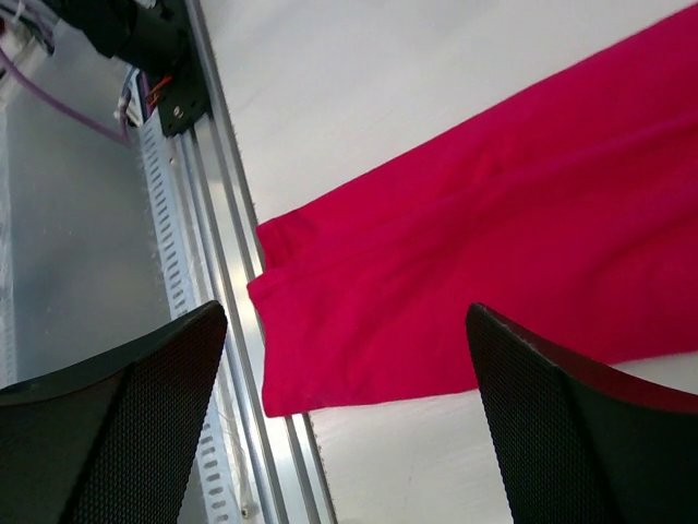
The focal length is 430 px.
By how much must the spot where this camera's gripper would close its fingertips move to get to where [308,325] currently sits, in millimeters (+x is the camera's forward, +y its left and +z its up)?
(165, 28, -29)

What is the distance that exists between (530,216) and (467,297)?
6.1 cm

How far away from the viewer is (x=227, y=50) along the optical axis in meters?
0.449

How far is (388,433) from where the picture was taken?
0.291 m

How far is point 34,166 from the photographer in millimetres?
660

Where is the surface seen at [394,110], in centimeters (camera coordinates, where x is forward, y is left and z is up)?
(32.6, -3.3, 11.5)

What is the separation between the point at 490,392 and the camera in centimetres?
12.7

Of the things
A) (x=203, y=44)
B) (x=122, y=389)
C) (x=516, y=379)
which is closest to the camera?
(x=122, y=389)

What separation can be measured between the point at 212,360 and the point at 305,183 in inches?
9.75

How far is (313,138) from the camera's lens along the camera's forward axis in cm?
36.7

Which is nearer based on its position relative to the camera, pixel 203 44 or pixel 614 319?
pixel 614 319

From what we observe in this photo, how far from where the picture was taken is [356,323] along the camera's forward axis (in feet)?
0.978

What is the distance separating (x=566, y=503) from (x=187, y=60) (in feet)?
1.706

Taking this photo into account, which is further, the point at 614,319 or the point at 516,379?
the point at 614,319

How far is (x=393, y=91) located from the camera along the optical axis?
1.082 feet

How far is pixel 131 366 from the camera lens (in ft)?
0.297

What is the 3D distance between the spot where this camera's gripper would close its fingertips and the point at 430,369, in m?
0.142

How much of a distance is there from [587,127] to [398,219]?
0.408 ft

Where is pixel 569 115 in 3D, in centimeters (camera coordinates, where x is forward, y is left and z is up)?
(25.0, -13.0, 8.6)

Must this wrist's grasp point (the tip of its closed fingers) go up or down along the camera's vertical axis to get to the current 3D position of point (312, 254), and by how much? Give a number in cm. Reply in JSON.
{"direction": "up", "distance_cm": 2.3}

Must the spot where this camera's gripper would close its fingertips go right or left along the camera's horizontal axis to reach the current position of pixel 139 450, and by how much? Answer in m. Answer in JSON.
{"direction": "left", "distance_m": 0.042}

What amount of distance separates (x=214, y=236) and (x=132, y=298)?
5.33 inches

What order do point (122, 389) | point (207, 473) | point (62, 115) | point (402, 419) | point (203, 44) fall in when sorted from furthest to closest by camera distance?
point (62, 115) > point (203, 44) > point (207, 473) > point (402, 419) > point (122, 389)

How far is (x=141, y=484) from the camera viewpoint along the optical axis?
0.092 m

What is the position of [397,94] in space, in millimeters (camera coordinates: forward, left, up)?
(327, -36, 128)

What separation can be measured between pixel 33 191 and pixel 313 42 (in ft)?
1.738
